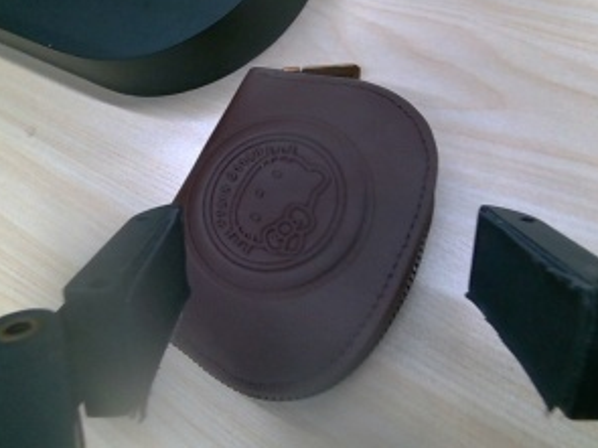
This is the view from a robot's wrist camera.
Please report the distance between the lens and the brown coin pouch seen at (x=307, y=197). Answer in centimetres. 14.2
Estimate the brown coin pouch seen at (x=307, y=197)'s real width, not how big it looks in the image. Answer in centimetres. 8.2
